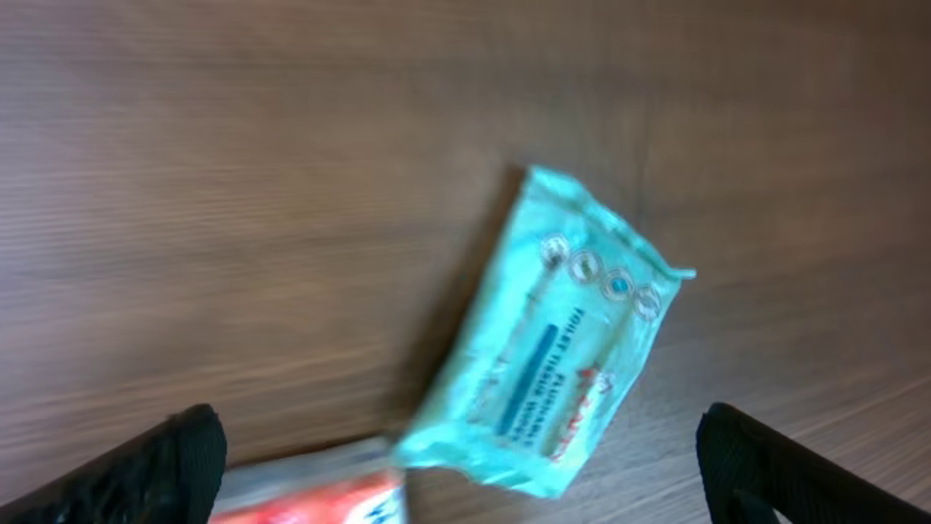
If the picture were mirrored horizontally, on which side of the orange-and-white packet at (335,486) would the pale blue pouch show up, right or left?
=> left
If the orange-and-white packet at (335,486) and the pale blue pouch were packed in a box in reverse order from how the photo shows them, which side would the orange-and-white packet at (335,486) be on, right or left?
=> right
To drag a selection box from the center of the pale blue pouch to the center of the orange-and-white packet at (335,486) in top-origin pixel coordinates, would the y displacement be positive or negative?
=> positive
